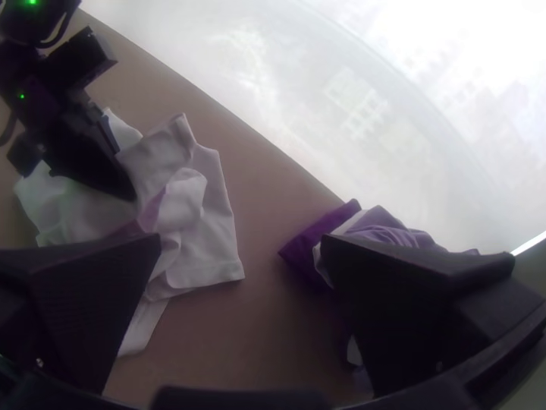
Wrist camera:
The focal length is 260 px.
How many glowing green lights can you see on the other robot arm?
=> Two
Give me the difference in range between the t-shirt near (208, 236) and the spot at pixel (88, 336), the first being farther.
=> 268 millimeters
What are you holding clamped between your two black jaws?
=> Nothing
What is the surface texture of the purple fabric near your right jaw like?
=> It is bunched up, with soft folds and creases.
